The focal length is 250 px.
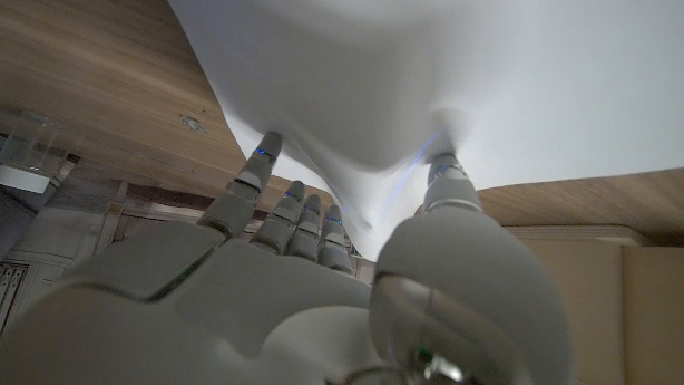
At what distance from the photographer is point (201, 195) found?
2.124 ft

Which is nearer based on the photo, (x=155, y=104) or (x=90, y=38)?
(x=90, y=38)

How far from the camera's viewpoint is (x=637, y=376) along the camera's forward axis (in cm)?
15.0

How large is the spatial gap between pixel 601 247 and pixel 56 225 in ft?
3.002

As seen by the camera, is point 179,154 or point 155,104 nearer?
point 155,104

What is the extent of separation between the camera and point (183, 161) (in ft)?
1.049

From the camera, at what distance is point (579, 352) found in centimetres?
17.2

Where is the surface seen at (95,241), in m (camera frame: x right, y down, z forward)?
(-0.561, 0.104, 0.569)

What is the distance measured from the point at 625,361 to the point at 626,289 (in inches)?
1.71

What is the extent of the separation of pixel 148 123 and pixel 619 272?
0.389 metres

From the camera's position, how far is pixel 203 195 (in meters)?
0.647

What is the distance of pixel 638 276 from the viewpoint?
16.8cm

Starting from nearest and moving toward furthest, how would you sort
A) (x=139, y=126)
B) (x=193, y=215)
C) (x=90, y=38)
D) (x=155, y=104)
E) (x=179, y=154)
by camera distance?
(x=90, y=38)
(x=155, y=104)
(x=139, y=126)
(x=179, y=154)
(x=193, y=215)

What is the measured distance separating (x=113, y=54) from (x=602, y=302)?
34.4cm

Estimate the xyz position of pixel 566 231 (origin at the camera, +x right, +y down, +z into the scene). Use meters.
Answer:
(0.171, 0.028, 0.184)

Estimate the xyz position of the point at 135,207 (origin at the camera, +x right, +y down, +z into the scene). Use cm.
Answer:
(-50.3, 3.4, 61.1)

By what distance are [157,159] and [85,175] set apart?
42.8 cm

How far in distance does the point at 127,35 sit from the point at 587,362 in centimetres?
32.9

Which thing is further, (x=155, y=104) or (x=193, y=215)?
(x=193, y=215)

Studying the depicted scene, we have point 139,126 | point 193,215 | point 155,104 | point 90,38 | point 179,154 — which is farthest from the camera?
point 193,215

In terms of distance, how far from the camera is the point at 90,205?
588 millimetres

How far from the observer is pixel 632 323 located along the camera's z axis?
16.1 centimetres

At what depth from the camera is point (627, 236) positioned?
159 millimetres
